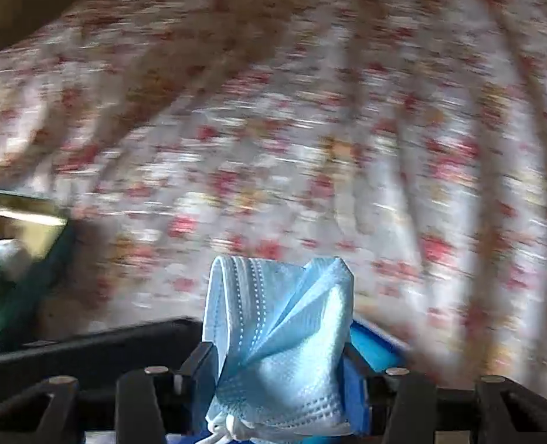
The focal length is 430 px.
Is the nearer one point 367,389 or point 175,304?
point 367,389

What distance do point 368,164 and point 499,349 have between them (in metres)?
0.189

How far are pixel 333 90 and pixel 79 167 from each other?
11.26 inches

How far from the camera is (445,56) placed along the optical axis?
46.4 centimetres

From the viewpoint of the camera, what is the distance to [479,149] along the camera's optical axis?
35.0 centimetres

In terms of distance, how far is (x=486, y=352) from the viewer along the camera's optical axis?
0.818 feet

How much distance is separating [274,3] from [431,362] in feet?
1.731

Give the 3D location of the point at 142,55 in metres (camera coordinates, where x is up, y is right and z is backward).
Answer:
(0.193, -0.151, -0.466)

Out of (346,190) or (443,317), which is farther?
(346,190)

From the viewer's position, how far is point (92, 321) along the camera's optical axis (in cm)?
33.9

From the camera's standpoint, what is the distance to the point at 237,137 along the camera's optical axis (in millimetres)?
425

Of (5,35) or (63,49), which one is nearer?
(63,49)

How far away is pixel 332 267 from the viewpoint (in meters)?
0.144

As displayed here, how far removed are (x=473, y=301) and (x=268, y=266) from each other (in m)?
0.183

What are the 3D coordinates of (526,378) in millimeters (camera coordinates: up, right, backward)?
(-95, 158, -227)

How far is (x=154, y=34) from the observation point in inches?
18.97

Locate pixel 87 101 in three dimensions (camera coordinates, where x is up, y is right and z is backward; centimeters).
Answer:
(13.9, -21.0, -45.3)

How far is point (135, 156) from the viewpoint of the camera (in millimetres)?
440

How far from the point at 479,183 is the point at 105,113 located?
387mm

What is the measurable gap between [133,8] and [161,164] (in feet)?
0.932

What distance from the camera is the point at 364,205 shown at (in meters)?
0.348

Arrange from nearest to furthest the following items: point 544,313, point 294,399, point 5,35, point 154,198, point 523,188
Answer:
point 294,399
point 544,313
point 523,188
point 154,198
point 5,35

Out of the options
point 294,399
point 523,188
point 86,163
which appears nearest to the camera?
point 294,399
